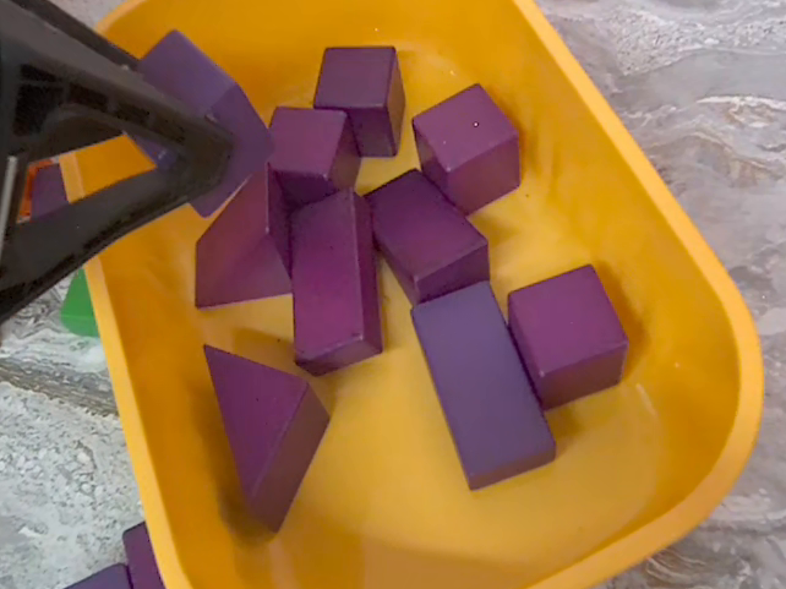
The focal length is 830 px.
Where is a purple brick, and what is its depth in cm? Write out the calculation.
Pixel: (492, 412)
Edges: (448, 293), (515, 473)
Size in pixels = sqrt((515 - 448)^2 + (473 - 293)^2) = 192 px
Physical size ≈ 6.2 cm
Distance = focal length * physical size / size in pixels = 830 * 6.2 / 192 = 26.8 cm
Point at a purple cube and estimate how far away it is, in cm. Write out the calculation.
Pixel: (435, 249)
Edges: (383, 259), (465, 216)
Size in pixels = sqrt((465 - 383)^2 + (259 - 216)^2) = 93 px
Physical size ≈ 3.2 cm
Distance = focal length * physical size / size in pixels = 830 * 3.2 / 93 = 28.6 cm
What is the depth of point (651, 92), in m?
0.331
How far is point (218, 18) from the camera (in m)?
0.323
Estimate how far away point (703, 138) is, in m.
0.317
